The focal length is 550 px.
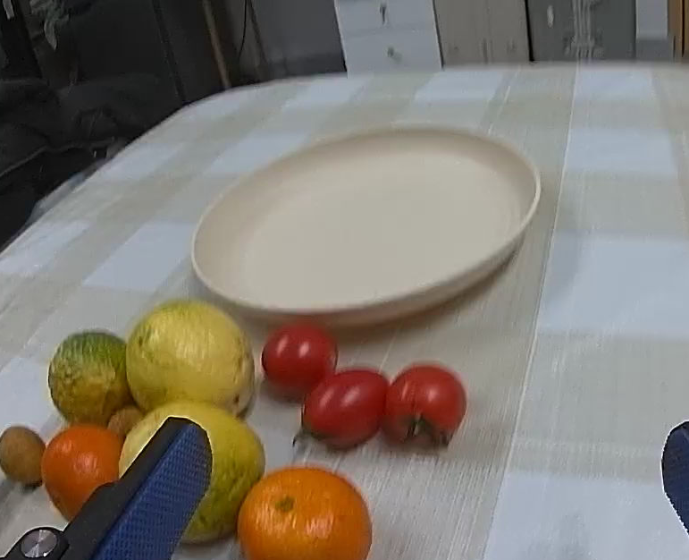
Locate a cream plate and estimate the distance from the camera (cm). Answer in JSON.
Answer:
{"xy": [365, 220], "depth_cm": 35.1}

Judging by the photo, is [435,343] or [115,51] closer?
[435,343]

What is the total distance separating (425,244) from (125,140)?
869 mm

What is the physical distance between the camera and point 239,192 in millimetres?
373

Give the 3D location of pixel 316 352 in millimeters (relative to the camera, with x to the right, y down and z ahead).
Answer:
(-12, 31, 234)

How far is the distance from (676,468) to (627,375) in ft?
0.42

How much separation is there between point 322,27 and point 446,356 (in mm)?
2512

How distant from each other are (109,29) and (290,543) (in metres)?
2.67

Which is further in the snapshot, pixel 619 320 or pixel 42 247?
pixel 42 247

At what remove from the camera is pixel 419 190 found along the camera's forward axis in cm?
36.4

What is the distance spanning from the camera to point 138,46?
7.300 ft

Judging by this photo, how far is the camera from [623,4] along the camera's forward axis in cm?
152.1

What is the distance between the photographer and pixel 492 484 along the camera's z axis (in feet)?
0.61

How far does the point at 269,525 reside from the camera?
0.16 metres

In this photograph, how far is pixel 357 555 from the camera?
0.16 meters

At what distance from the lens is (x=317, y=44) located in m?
2.49

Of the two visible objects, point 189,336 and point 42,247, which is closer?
point 189,336

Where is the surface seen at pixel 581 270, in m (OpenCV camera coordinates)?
(0.123, -0.005, 0.268)
